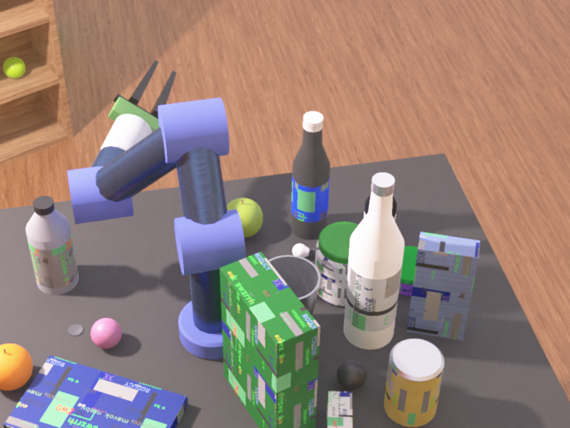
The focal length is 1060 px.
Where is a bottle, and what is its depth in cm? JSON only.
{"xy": [374, 271], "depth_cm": 147.2}
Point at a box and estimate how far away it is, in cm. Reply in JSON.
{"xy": [268, 345], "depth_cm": 132.1}
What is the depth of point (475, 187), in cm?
296.7
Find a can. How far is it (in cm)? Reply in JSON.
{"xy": [413, 382], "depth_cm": 141.0}
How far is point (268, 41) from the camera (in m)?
3.494
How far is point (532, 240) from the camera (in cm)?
281.4
